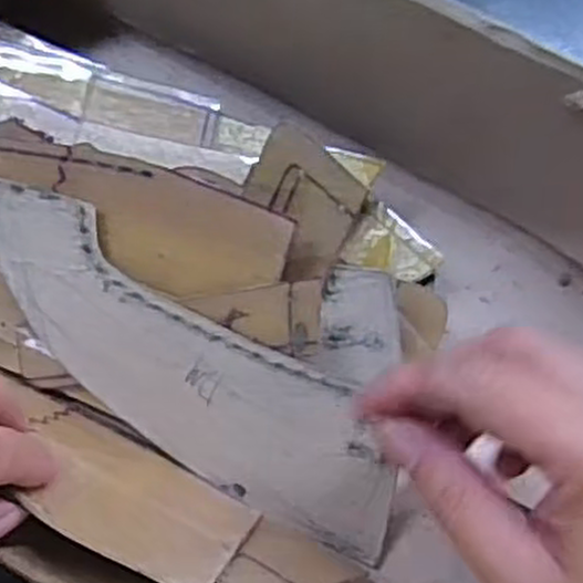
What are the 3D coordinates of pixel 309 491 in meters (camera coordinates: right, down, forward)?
(0.007, 0.077, 0.326)

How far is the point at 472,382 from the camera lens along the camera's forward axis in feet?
0.809

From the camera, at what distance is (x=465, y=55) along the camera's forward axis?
0.299 meters

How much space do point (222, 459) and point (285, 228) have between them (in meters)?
0.093

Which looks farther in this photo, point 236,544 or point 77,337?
point 77,337

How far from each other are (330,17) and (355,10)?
0.010 metres

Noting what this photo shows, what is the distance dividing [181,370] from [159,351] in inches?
0.42

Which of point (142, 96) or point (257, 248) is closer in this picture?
point (257, 248)

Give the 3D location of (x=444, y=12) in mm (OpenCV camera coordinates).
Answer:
(48, -88, 289)

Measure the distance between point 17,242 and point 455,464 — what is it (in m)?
0.171

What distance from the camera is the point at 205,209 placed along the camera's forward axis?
11.68 inches

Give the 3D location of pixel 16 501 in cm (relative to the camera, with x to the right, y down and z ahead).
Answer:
(-8.1, 6.2, 24.3)

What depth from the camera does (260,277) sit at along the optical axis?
0.983 feet

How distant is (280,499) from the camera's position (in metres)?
0.328

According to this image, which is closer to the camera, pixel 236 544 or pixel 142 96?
pixel 236 544

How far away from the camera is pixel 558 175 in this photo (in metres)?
0.324

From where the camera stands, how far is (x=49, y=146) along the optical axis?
0.300m

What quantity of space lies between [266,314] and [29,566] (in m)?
0.115

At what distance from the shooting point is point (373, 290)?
0.312m

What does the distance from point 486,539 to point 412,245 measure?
132mm

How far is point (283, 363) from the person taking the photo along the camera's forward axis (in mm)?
305
